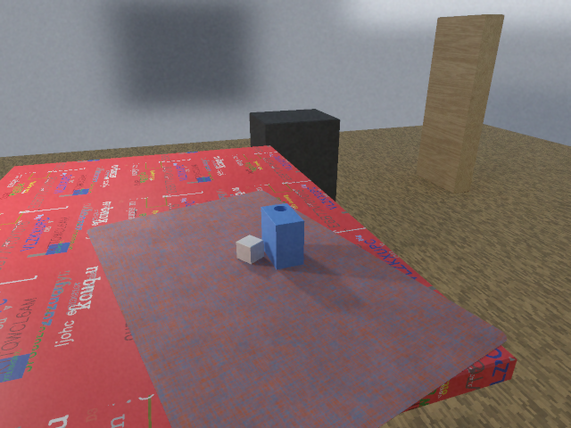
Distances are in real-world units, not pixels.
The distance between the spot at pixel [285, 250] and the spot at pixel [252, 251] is 0.046 metres.
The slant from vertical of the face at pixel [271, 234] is 0 deg.
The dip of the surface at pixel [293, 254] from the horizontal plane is 90 deg.
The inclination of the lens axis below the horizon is 24 deg.
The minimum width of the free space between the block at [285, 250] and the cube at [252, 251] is 0.005 metres.
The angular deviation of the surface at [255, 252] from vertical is 0 deg.
